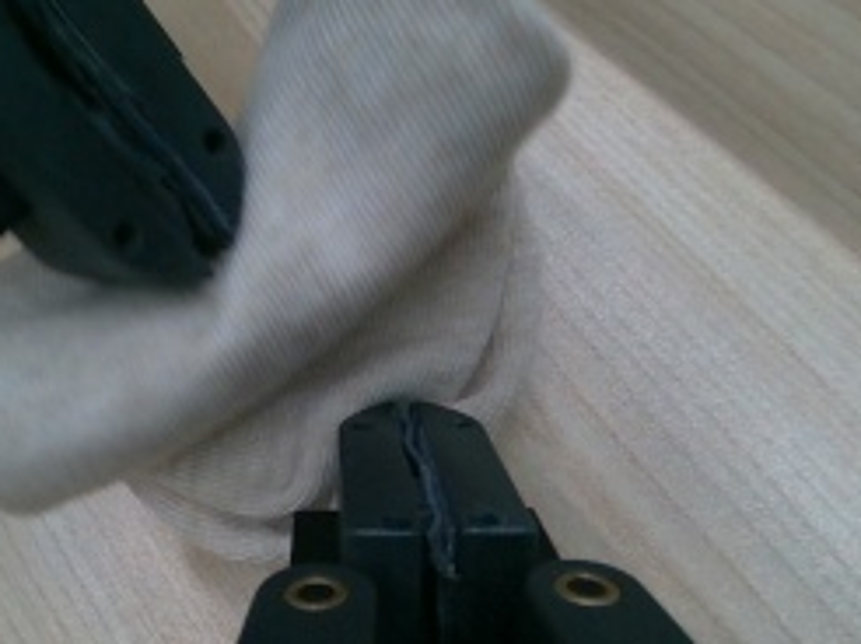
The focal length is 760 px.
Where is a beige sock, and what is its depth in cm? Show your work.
Position in the image: (299, 292)
Opposite edges: (38, 514), (566, 50)
Apparent size = √((566 − 38)² + (514 − 50)²) = 703 px
Real size ≈ 8.0 cm
Distance from the camera = focal length × real size / apparent size = 760 × 8.0 / 703 = 8.6 cm
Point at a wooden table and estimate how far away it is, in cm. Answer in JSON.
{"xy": [789, 379], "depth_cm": 11.4}
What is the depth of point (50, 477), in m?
0.090
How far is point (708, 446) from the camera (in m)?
0.113
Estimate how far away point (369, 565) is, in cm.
6.9
